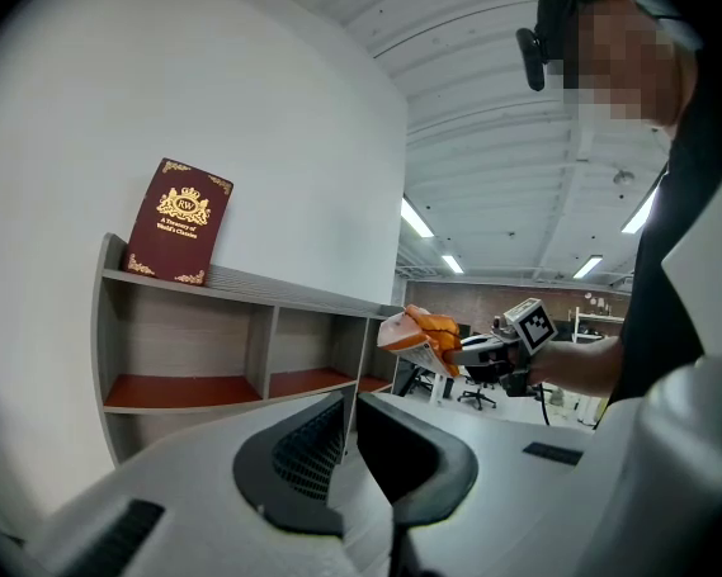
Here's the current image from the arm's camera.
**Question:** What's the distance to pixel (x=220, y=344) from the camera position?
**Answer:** 14.9 in.

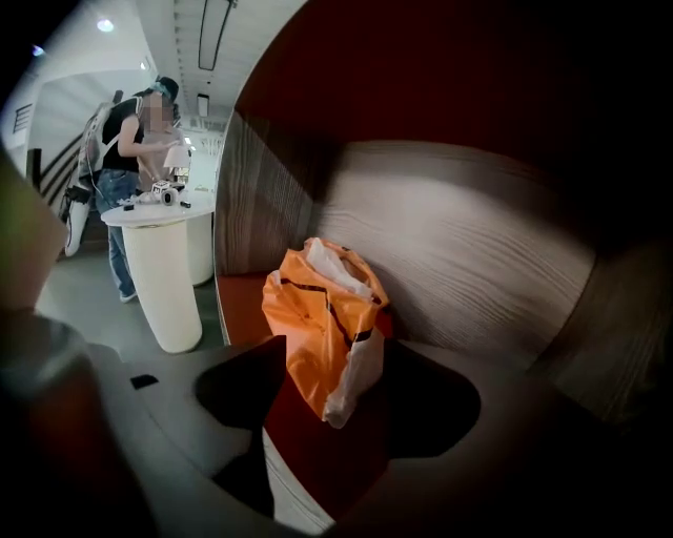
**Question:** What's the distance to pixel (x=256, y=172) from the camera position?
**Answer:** 6.4 in.

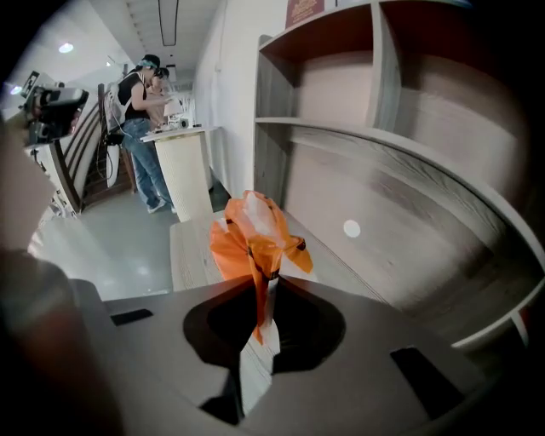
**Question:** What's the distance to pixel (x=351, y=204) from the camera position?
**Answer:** 11.7 in.

